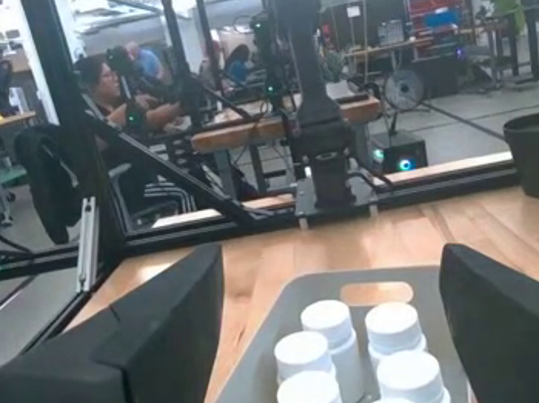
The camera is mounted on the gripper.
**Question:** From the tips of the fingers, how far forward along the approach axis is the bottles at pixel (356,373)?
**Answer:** approximately 0.20 metres

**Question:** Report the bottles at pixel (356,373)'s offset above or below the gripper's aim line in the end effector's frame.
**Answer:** down 0.20 metres

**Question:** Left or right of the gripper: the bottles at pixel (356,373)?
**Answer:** right

